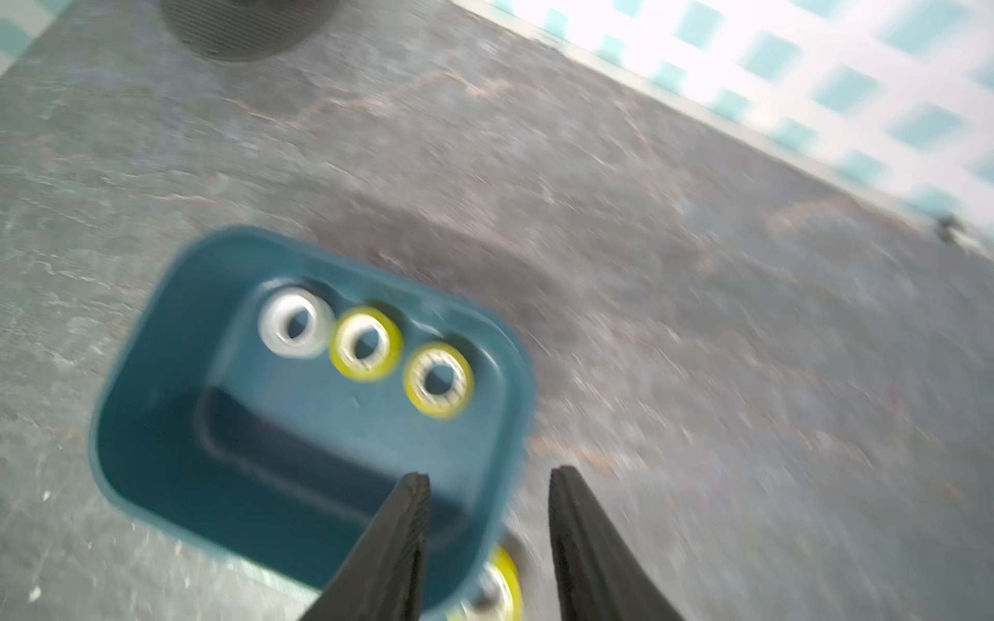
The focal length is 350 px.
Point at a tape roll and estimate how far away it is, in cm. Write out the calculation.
Pixel: (364, 320)
Edge pixels: (335, 330), (397, 361)
Size in the image = sqrt((397 - 335)**2 + (361 - 330)**2) = 69 px
Actual size ~ 5.0 cm
Depth = focal length * actual size / size in the image = 350 * 5.0 / 69 = 25.4 cm
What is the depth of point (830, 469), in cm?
24.6
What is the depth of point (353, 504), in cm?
24.7
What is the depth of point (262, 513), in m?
0.229
